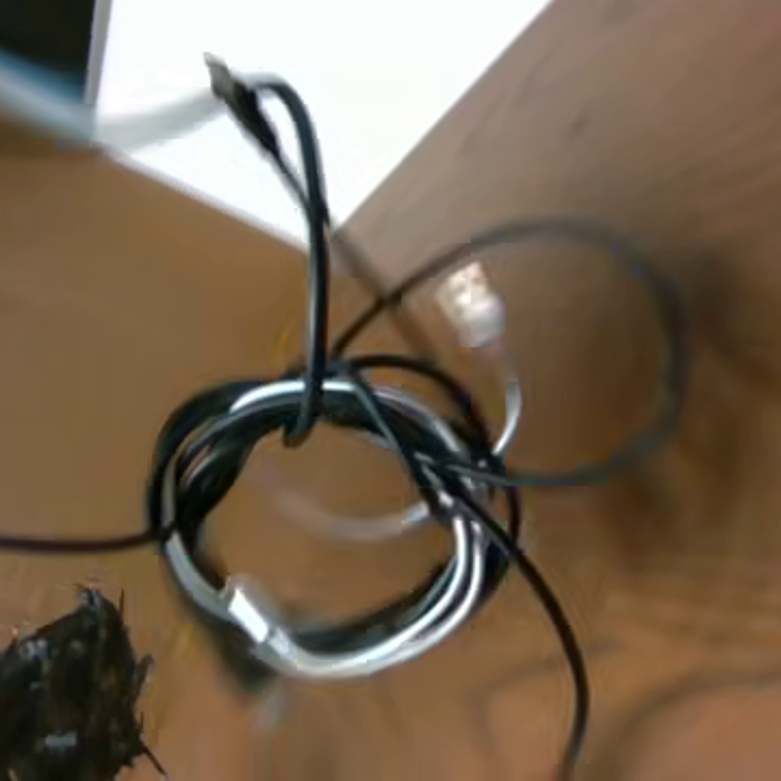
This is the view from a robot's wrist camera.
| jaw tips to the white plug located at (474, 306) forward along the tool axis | 40.9 cm |
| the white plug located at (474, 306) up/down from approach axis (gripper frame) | down by 8.5 cm |
